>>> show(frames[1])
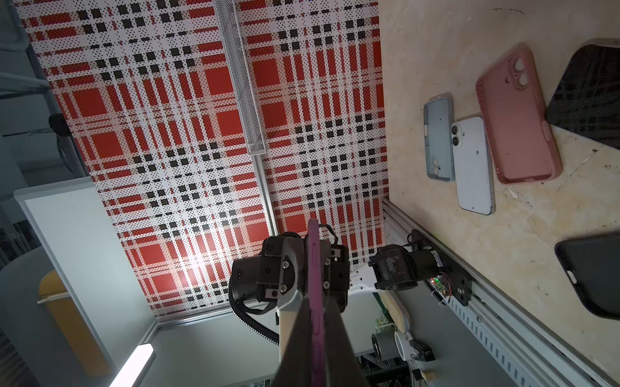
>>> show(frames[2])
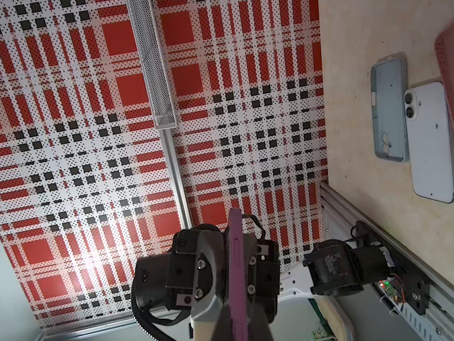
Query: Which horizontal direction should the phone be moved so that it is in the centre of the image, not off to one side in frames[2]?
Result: left
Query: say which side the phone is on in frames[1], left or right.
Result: right
